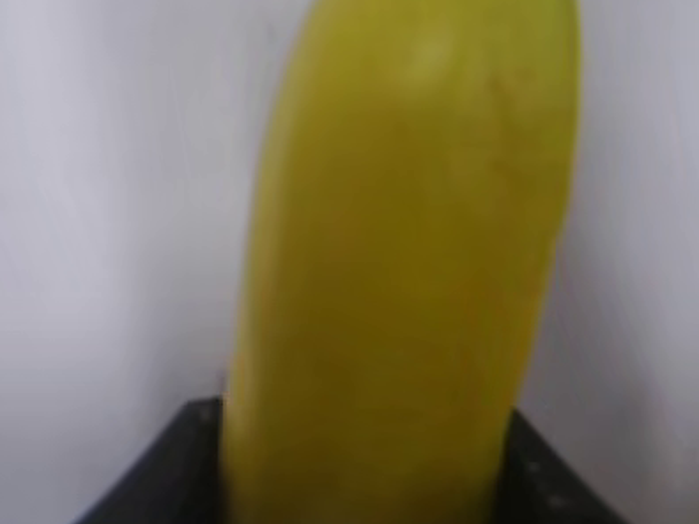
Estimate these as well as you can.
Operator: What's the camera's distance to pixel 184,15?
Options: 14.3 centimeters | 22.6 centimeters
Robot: 14.3 centimeters
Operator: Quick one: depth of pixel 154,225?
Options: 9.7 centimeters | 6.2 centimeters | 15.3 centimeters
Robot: 15.3 centimeters
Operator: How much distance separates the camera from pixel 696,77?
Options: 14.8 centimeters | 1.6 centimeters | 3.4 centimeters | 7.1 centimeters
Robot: 14.8 centimeters
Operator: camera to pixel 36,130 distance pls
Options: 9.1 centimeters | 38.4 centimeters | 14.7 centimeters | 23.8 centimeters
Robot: 14.7 centimeters
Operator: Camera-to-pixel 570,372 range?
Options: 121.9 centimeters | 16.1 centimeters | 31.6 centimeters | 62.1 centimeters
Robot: 16.1 centimeters
